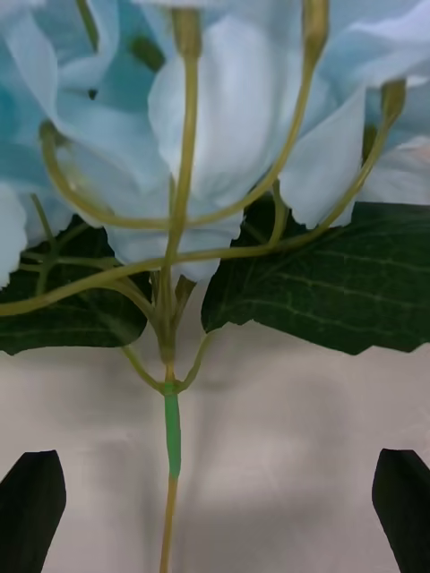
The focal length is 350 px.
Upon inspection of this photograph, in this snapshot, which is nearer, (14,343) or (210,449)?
(14,343)

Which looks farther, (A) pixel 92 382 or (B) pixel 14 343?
(A) pixel 92 382

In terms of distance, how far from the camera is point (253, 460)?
4.79 inches

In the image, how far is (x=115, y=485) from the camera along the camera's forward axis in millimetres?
127

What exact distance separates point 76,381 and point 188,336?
0.144 feet

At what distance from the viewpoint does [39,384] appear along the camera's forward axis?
0.414ft

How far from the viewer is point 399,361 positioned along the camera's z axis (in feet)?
0.376

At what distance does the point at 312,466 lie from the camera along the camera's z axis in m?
0.120

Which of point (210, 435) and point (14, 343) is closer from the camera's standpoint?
point (14, 343)

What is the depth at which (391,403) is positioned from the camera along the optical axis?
0.381 ft

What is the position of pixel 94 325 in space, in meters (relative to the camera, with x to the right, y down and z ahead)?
(-0.028, 0.009, 0.085)

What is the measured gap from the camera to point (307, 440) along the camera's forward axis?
0.392 feet

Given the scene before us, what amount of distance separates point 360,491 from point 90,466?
95 mm

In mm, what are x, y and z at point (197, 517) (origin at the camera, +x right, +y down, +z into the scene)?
(-5, 83, 125)

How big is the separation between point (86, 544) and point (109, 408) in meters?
0.054

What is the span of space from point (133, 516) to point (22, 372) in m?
0.066

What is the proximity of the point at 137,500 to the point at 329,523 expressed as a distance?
68 millimetres

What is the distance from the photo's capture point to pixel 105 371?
0.124 metres

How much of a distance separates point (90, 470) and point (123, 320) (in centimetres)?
7.5

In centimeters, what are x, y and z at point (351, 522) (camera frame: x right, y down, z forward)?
(4.9, 8.1, 12.0)

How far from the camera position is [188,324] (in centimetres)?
11.9
